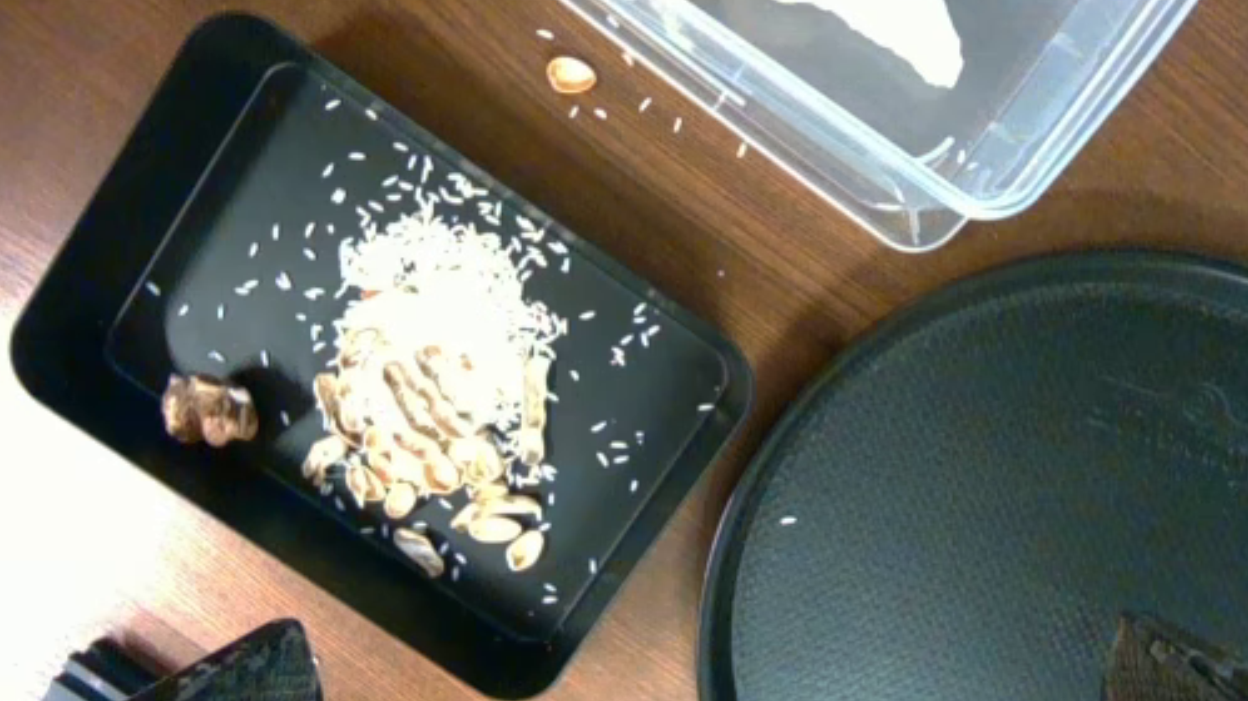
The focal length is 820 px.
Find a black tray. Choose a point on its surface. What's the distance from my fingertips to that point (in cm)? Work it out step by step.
Where the fingertips would meet: at (711, 660), depth ≈ 9.5 cm
Black tray: at (256, 116), depth ≈ 36.4 cm
Forward = object depth - fingertip depth = 36.4 - 9.5 = 26.9 cm
Right of the fingertips ≈ -20.8 cm
Down from the fingertips ≈ -15.0 cm
Distance = sqrt(forward^2 + right^2 + down^2) = sqrt(26.9^2 + (-20.8)^2 + (-15.0)^2) = 37.2 cm
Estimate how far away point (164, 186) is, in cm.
35.3
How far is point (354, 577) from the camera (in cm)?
36.4
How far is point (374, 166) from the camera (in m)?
0.366
